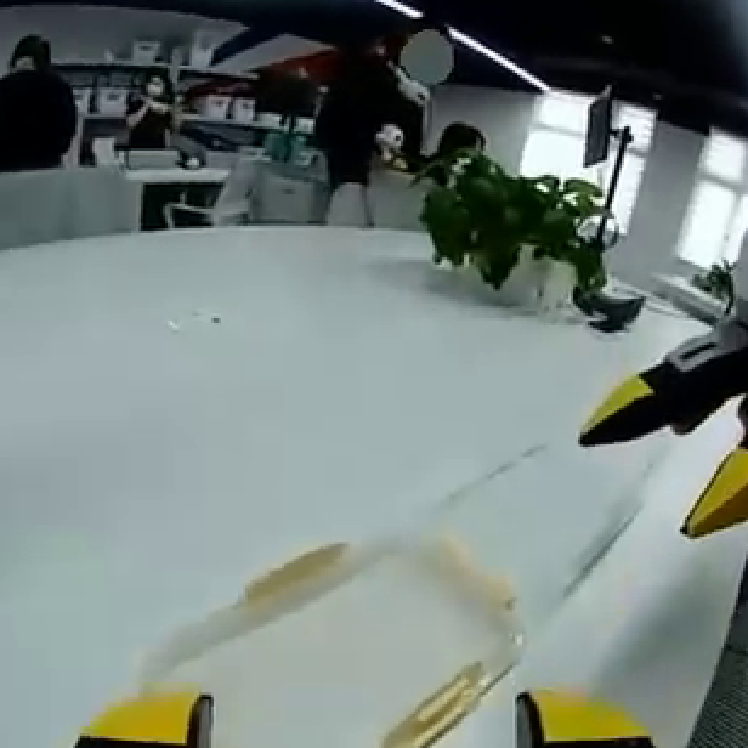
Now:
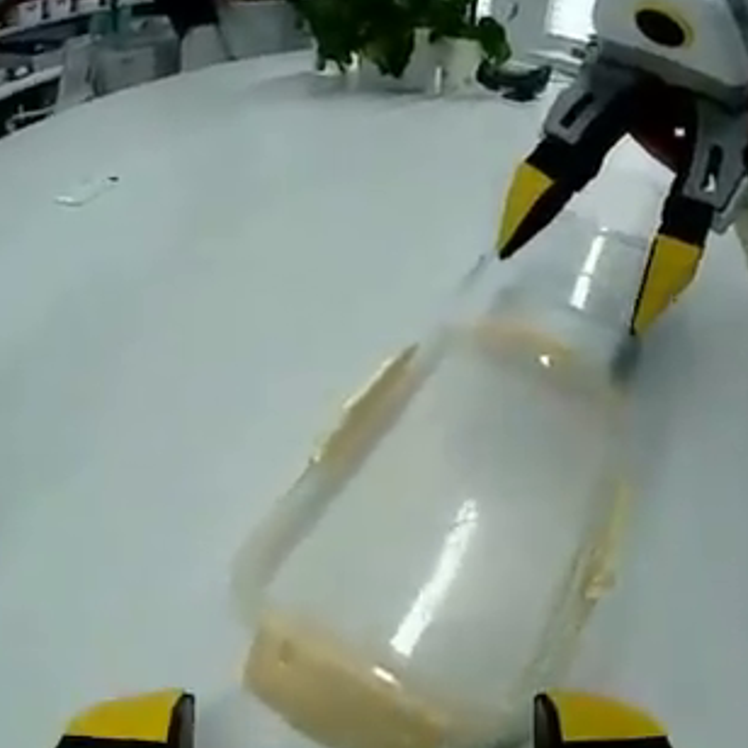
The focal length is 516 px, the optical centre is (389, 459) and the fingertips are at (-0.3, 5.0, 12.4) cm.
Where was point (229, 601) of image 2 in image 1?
[140, 668]
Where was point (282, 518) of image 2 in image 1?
[198, 633]
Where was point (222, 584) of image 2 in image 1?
[137, 664]
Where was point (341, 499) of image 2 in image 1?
[243, 639]
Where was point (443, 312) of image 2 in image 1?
[415, 519]
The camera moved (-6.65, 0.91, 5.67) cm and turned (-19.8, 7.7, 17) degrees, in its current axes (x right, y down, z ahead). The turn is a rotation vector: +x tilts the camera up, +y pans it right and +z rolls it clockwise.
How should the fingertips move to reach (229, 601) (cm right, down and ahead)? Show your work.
Match in image 1: (140, 668)
Lens distortion: too large to triangulate
Estimated depth ≈ 15.7 cm
Right of the camera ≈ -5.2 cm
Down from the camera ≈ 4.6 cm
From the fingertips = (right, down, depth) - fingertips = (-5.2, 4.6, 15.7) - (-0.3, 5.0, 12.4) = (-4.9, -0.4, 3.3) cm
Is that point where the fingertips would close? no
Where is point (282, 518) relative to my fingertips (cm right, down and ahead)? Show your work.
Match in image 1: (198, 633)
Lens distortion: too large to triangulate
Estimated depth ≈ 17.9 cm
Right of the camera = (x - centre x) · depth / focal length = (282 - 389) · 17.9 / 516 = -3.7 cm
Down from the camera = (y - centre y) · depth / focal length = (518 - 459) · 17.9 / 516 = 2.0 cm
From the fingertips = (right, down, depth) - fingertips = (-3.7, 2.0, 17.9) - (-0.3, 5.0, 12.4) = (-3.4, -3.0, 5.5) cm
Is that point where the fingertips would close? no
